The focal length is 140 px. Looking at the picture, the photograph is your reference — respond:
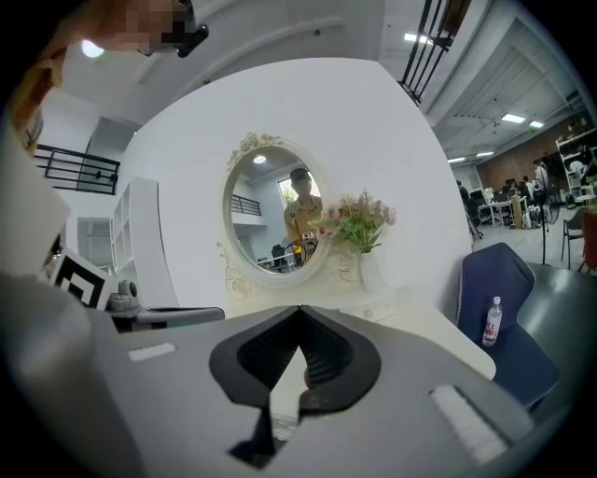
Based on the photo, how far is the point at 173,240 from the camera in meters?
0.789

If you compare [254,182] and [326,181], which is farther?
[254,182]

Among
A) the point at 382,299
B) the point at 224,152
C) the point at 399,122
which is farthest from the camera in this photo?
the point at 224,152

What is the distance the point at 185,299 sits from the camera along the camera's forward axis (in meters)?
0.794

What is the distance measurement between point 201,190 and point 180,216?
0.264 meters

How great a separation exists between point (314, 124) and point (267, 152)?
0.246 m

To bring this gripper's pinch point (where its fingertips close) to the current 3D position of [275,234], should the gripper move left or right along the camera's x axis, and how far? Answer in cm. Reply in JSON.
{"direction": "left", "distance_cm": 10.0}

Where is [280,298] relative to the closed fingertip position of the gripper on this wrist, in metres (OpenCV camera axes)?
(-0.079, 0.212, 0.470)

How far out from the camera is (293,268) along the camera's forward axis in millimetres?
577

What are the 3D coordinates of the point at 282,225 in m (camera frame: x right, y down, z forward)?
(-0.077, -0.050, 0.591)

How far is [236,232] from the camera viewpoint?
0.644 m

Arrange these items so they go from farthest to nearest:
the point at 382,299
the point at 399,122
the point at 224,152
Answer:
1. the point at 224,152
2. the point at 399,122
3. the point at 382,299

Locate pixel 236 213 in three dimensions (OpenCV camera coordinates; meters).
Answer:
(-0.309, -0.116, 0.641)

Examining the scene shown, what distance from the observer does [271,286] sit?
58.2 centimetres

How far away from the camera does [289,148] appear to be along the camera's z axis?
20.70 inches

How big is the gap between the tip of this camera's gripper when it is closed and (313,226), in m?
0.345

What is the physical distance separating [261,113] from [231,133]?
189 millimetres

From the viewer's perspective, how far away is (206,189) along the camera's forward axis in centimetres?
65.2

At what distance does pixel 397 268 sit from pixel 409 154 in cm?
48.2

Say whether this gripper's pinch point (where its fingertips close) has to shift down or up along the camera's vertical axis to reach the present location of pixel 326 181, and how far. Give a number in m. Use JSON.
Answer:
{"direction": "up", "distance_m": 0.263}

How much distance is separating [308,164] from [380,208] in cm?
31.5

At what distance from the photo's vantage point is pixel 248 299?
617mm

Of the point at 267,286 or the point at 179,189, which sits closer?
the point at 267,286

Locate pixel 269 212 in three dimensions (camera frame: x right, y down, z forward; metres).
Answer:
(-0.137, -0.110, 0.606)

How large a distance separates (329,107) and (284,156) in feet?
1.053

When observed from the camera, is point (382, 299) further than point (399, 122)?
No

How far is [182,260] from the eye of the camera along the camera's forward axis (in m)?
0.757
